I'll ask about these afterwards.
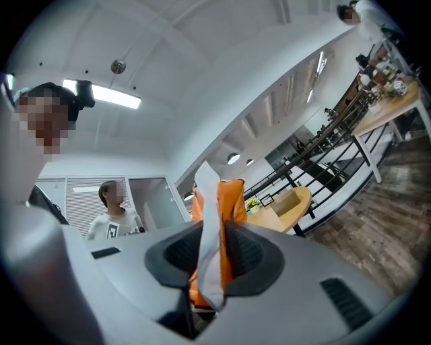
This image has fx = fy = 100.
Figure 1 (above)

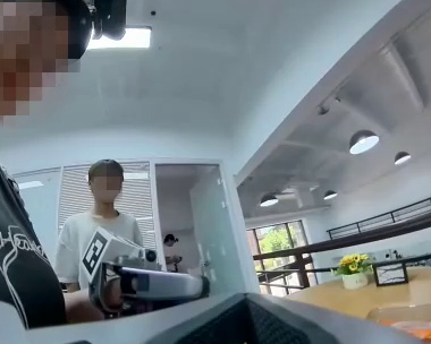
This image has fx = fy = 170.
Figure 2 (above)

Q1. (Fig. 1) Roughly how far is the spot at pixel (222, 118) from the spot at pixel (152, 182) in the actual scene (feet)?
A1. A straight line from the spot at pixel (222, 118) to the spot at pixel (152, 182) would be 5.9 ft long.

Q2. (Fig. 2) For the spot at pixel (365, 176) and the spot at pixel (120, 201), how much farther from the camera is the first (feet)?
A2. Depth-wise, the spot at pixel (365, 176) exceeds the spot at pixel (120, 201) by 7.5 ft.

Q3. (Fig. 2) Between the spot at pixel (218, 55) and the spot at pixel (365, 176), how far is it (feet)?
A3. As the crow flies, the spot at pixel (365, 176) to the spot at pixel (218, 55) is 16.1 ft.

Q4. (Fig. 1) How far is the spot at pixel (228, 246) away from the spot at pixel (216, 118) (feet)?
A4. The actual distance between the spot at pixel (228, 246) and the spot at pixel (216, 118) is close to 5.9 ft.

